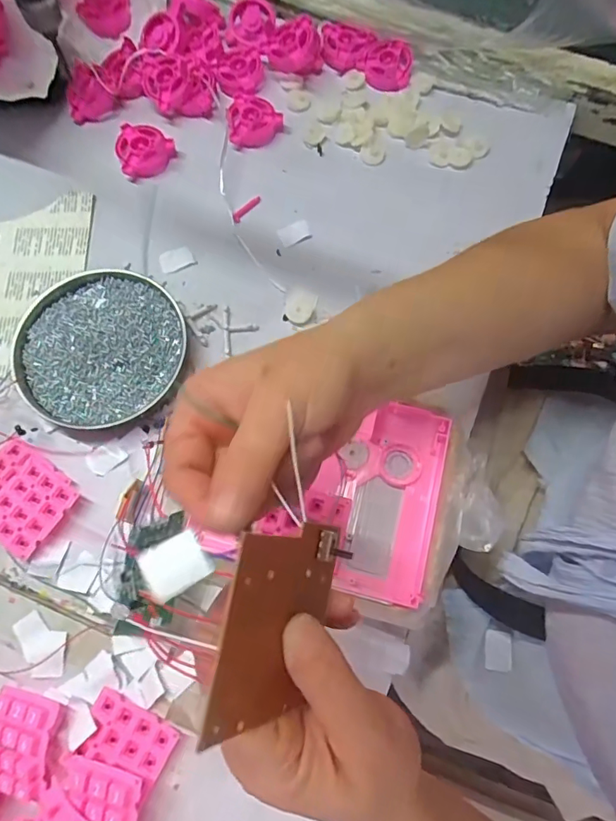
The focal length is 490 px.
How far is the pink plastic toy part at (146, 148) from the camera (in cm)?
47.0
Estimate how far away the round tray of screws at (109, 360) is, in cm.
40.2
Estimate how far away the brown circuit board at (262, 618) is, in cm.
17.9
